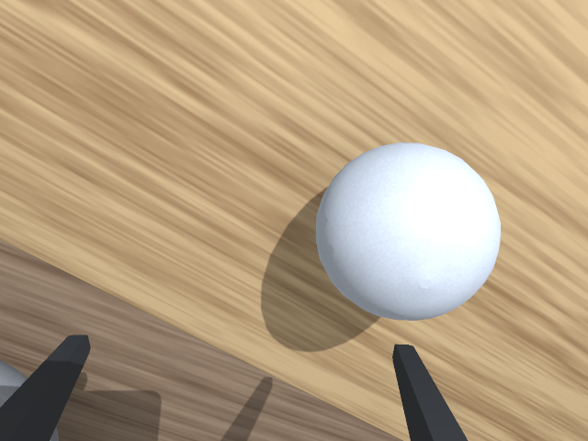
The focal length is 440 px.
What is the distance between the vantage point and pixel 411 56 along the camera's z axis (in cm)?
14.4

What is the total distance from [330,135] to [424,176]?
4.8 cm

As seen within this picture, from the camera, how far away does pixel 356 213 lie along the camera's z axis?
0.122 m

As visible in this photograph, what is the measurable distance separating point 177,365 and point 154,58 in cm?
14.3

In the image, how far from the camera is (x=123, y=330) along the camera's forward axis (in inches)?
7.97

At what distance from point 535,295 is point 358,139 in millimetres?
106

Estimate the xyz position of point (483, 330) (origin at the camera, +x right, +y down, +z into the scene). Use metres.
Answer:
(0.086, 0.050, 0.200)

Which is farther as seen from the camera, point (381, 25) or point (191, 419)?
point (191, 419)

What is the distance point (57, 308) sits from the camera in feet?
0.644

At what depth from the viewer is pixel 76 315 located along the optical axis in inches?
7.81

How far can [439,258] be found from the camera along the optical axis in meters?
0.115

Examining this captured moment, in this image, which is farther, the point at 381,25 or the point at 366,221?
the point at 381,25

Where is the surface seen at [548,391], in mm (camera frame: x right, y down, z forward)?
(125, 84, 219)

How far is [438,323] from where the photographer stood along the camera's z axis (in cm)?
19.8

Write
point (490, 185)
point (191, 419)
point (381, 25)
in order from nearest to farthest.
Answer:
point (381, 25) → point (490, 185) → point (191, 419)

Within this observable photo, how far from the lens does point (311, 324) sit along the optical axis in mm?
199

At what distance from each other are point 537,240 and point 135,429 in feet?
0.725
